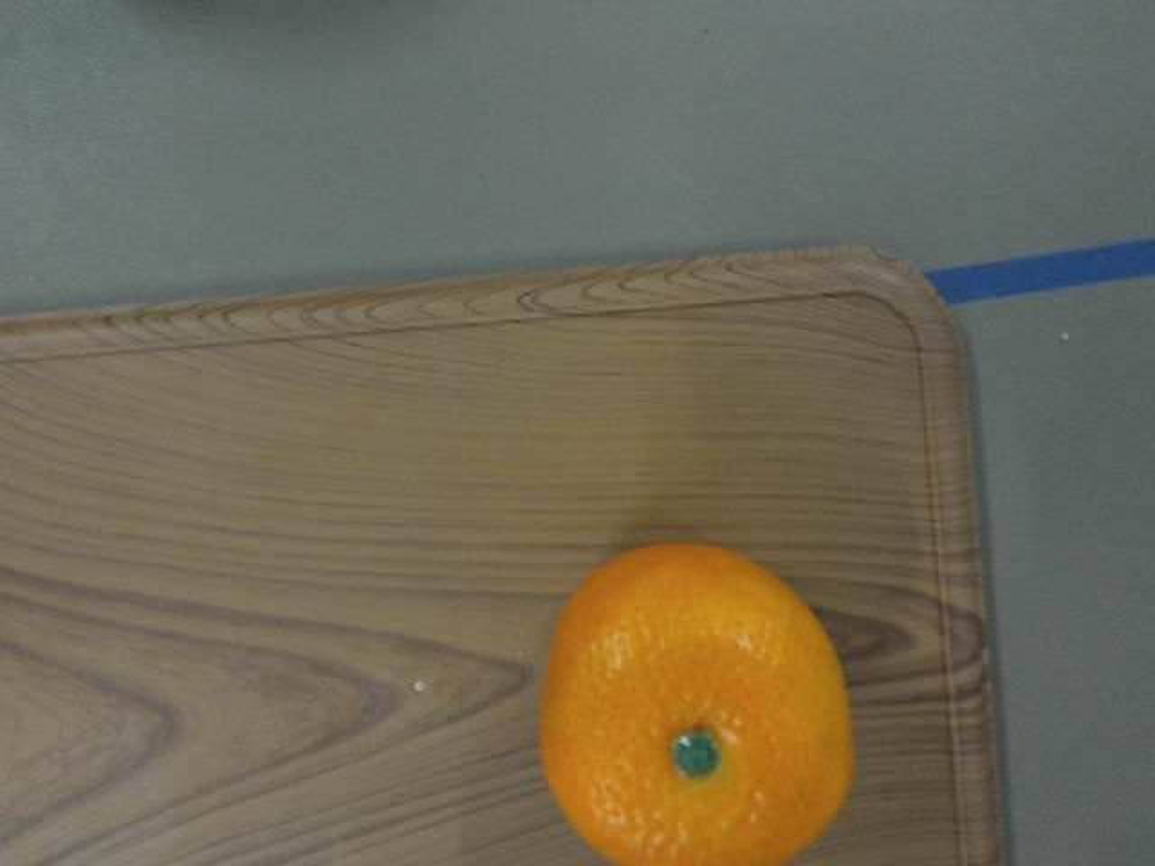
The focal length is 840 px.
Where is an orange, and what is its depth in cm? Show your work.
Pixel: (699, 747)
Opposite edges: (544, 705), (849, 705)
Span in pixels = 849 − 544 = 305 px
True span ≈ 6.5 cm
Distance = focal length × true span / span in pixels = 840 × 6.5 / 305 = 17.9 cm
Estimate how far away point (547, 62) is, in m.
0.243
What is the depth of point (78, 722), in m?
0.226
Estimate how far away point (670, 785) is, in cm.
17.0
